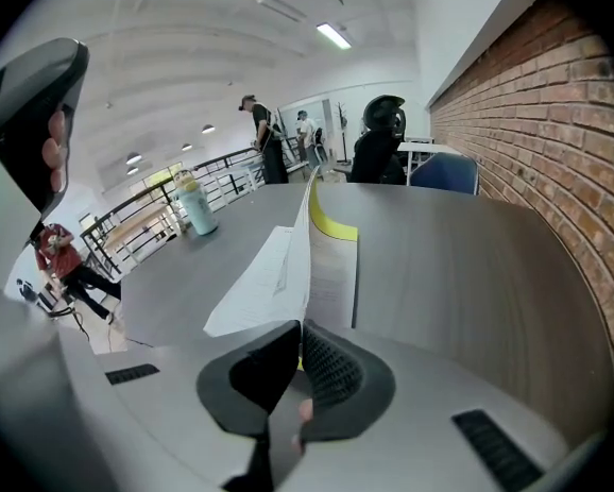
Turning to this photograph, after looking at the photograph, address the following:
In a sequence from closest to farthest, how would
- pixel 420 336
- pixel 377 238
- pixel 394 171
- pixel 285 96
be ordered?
pixel 420 336 < pixel 377 238 < pixel 394 171 < pixel 285 96

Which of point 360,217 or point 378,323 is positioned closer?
point 378,323

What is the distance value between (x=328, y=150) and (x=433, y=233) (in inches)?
223.51

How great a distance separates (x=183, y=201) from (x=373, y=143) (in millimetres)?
787

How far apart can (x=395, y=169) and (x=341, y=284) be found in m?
2.107

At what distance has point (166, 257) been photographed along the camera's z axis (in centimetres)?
40.7

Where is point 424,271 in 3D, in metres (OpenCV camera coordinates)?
(0.181, 0.040, 0.217)

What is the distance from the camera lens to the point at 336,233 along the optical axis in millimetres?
316

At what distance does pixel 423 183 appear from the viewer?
825 mm

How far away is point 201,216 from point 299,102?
20.272 ft

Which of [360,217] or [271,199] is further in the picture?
[271,199]

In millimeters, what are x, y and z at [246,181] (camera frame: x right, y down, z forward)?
(-1552, -1682, 3849)

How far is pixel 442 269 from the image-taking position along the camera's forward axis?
211 millimetres

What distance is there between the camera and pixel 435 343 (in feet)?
0.446

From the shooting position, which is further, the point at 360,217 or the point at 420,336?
the point at 360,217

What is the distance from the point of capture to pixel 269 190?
720 mm

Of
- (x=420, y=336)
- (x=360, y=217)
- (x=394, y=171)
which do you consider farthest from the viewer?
(x=394, y=171)

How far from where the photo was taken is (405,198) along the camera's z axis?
1.380 ft

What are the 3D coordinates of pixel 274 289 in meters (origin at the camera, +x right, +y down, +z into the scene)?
(-0.049, 0.066, 0.237)

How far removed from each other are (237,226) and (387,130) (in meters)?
0.784

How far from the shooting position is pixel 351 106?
3.665 metres

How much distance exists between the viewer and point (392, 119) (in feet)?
2.046

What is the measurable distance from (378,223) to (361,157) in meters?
0.490
